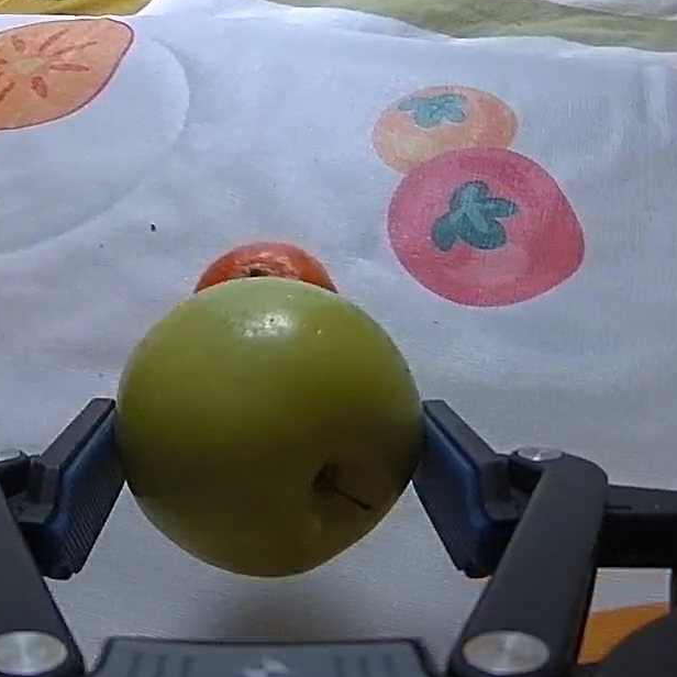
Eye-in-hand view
Q: Were the photo printed and hung upside down on a wall, which of the apple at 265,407 or the tomato at 479,223 would be seen nearer the ceiling?
A: The apple.
Q: If every pixel's x is replaced by image width minus x, does the tomato at 479,223 then sit to the right or left of the apple?
A: Left.
Q: Leave the leftmost of the two items and take the other. Which one gets taken, the apple or the tomato at 479,223?
A: The tomato.
Q: Should the photographer's focus distance for the apple be set nearer or farther compared with that for the tomato at 479,223?
A: Nearer.
Q: Starting a slow upward pan at the bottom of the picture, which would a viewer see before the other: the tomato at 479,223 or the apple?
A: The apple.
